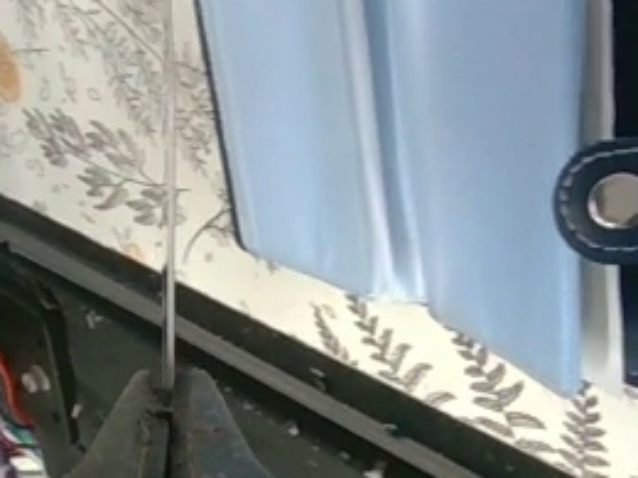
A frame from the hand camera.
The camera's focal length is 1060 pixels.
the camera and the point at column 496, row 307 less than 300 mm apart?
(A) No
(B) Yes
B

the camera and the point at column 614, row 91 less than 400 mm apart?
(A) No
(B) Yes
B

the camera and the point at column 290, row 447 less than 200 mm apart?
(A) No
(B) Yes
A

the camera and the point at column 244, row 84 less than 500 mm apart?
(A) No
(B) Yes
B

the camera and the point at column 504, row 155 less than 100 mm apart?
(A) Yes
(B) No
B

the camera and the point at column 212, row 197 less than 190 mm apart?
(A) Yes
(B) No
B

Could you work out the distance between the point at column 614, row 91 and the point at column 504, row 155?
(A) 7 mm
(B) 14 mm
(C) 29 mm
C

